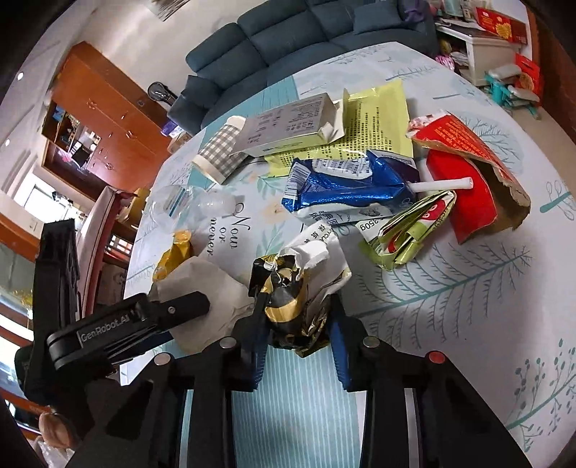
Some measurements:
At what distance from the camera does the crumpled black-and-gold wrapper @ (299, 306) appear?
around 4.0 in
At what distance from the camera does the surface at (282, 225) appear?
around 8.4 in
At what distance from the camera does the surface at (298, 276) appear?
around 4.2 in
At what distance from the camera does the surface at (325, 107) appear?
around 7.7 in
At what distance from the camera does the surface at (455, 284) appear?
around 4.8 in
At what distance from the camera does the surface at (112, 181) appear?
around 103.2 in
